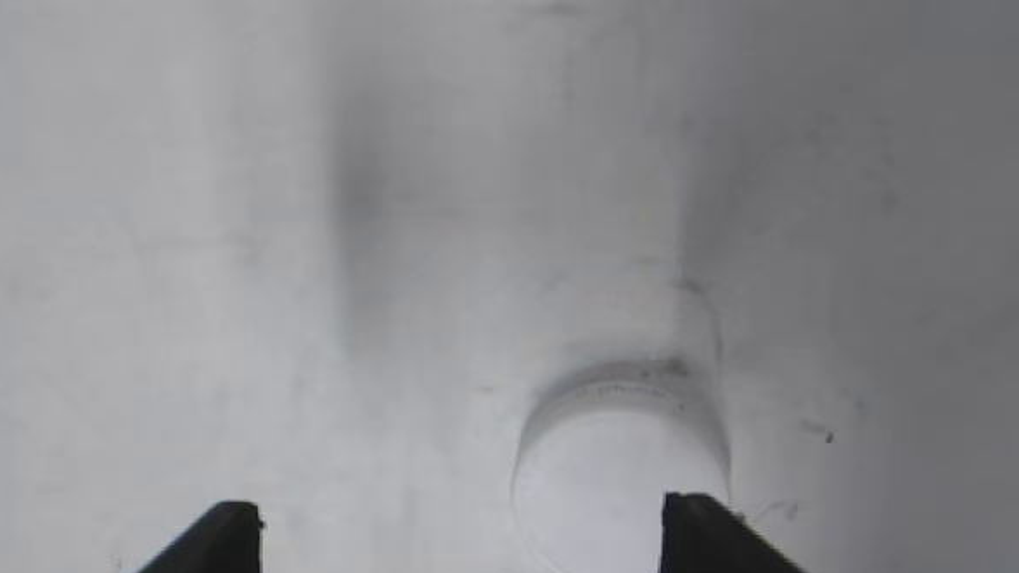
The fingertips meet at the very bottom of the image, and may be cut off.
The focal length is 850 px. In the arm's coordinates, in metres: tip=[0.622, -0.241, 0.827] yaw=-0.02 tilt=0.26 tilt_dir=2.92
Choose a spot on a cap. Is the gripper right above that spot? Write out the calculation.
Cap: at (620, 483)
Going straight down, the gripper lands at: (511, 444)
Gap right in the picture ≈ 0.020 m
Gap up in the picture ≈ -0.005 m
Picture right, in the arm's axes = (cos(yaw), sin(yaw)) = (cos(-0.02), sin(-0.02)) = (1.000, -0.020)
Picture up, in the arm's axes = (-sin(yaw), cos(yaw)) = (0.020, 1.000)
Move = gap right · picture right + gap up · picture up = 0.020 · (1.000, -0.020) + (-0.005) · (0.020, 1.000) = (0.020, -0.005) m
Target = tip + move = (0.622, -0.241) + (0.020, -0.005) = (0.642, -0.246) m
Length of the move = √(0.020² + (-0.005)²) = 0.021 m
Lined up (within 0.02 m)? 0.021 ≥ 0.02, so no
